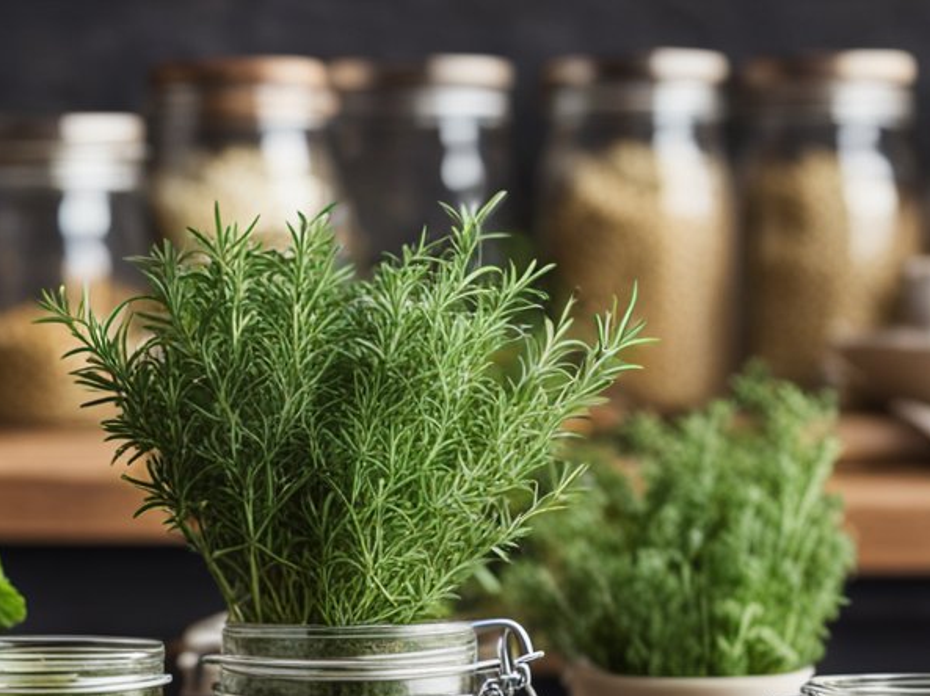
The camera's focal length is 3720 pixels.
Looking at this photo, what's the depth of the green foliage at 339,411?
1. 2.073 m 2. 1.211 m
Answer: 2.
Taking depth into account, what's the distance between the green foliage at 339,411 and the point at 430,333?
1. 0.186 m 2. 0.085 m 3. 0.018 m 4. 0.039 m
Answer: 4.
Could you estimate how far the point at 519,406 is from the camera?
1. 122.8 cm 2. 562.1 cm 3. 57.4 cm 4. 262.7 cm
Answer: 1.
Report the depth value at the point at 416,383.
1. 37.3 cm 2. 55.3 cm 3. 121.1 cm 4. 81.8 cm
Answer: 3.
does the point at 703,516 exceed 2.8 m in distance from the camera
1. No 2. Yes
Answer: 1.
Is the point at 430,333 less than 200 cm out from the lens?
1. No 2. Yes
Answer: 2.
